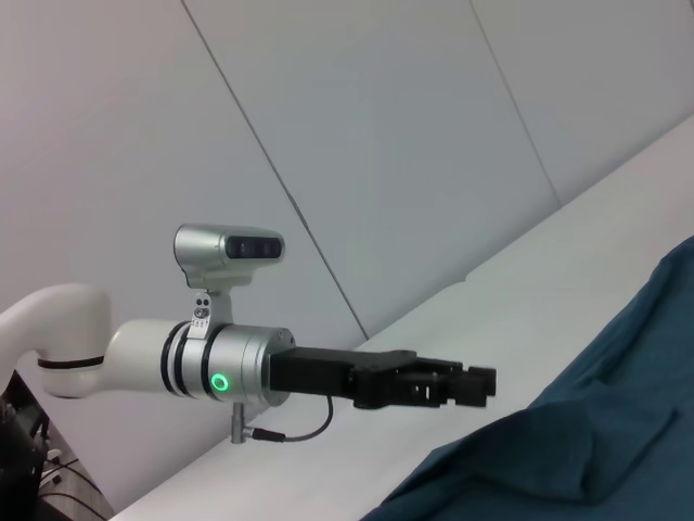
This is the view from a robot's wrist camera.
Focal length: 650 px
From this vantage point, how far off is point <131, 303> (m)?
0.831
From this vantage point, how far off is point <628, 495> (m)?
0.412
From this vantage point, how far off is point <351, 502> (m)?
0.582
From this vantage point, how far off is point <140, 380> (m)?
0.511
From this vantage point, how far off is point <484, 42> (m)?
0.963
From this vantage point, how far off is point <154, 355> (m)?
0.507
